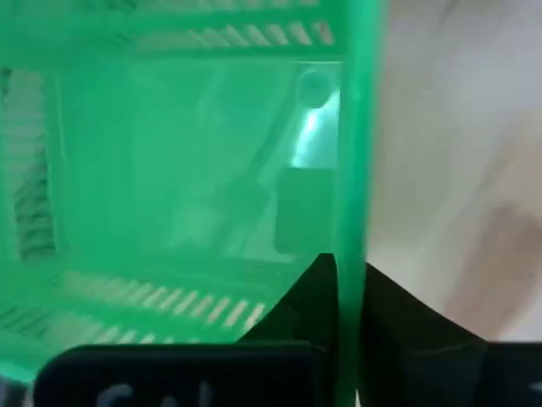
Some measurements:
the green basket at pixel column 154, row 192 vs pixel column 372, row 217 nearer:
pixel column 372, row 217
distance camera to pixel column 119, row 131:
7.8 inches
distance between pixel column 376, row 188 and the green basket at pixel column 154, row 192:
4.5 inches
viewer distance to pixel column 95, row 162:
8.2 inches
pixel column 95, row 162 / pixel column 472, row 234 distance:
7.6 inches
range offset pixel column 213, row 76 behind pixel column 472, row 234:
1.2 inches
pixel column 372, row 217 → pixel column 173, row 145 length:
4.1 inches
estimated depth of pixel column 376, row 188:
6.1 inches
